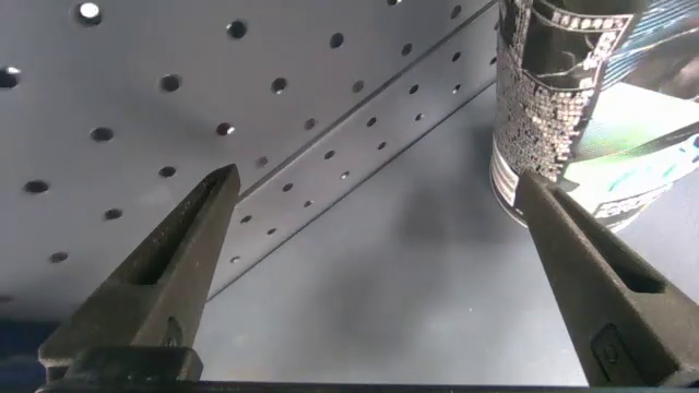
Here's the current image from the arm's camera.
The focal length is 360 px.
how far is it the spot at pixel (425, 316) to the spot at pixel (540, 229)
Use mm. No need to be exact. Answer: 77 millimetres
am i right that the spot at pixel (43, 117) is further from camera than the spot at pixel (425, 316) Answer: no
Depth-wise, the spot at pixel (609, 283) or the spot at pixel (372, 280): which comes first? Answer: the spot at pixel (609, 283)
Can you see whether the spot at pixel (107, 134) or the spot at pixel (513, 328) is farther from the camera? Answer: the spot at pixel (513, 328)
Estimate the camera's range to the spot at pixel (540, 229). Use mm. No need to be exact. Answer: 110 millimetres
